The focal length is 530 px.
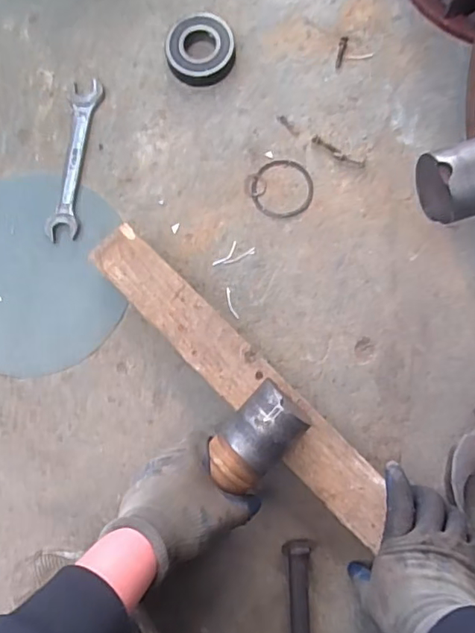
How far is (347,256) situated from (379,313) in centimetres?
7.8

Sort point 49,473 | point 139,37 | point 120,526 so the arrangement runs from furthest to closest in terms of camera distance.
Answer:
point 139,37 → point 49,473 → point 120,526

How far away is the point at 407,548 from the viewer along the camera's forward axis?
493mm

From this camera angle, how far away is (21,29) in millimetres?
721

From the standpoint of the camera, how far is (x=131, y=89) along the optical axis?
0.692 metres

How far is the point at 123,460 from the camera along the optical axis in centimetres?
60.1

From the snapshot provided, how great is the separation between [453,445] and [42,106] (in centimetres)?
65.7

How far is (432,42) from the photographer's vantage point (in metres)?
0.683

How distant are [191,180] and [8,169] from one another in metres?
0.235

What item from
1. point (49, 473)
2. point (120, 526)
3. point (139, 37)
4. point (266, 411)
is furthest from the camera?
point (139, 37)

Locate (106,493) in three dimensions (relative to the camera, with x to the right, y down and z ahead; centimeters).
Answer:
(-15.1, 20.4, 59.7)

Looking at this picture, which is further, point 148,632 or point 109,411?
point 109,411

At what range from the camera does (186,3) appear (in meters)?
0.715

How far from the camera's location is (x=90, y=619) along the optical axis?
354 millimetres

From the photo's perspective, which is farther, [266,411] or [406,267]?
[406,267]

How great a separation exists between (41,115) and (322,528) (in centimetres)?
61.7

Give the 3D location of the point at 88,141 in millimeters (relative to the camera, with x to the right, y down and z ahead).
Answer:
(-190, -223, 679)

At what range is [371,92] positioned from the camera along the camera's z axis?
0.679 meters

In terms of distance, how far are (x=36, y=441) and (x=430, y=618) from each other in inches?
17.58

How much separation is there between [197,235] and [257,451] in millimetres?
286

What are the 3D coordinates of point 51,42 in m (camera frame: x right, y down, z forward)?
(-0.247, -0.364, 0.713)

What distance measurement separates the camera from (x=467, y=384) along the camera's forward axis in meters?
0.603

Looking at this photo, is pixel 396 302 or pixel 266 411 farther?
pixel 396 302
